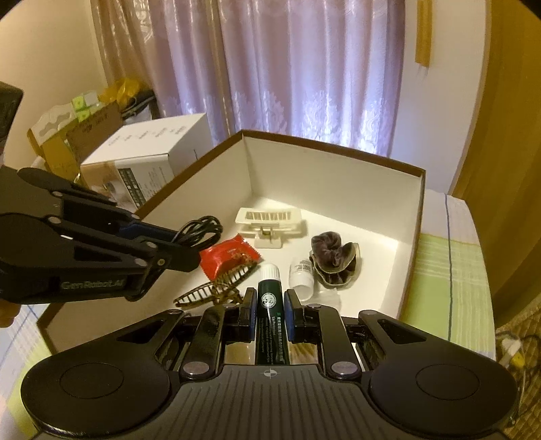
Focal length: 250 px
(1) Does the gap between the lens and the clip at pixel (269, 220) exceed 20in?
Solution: no
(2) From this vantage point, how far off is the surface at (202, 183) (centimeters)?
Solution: The depth is 30.0cm.
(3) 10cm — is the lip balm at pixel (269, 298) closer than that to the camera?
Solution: no
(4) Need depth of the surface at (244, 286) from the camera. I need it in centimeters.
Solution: It's 29.5cm away.
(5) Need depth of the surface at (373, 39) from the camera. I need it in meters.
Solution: Approximately 0.789m.
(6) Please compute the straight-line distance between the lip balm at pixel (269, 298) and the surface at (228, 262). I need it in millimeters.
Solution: My estimate is 174mm.
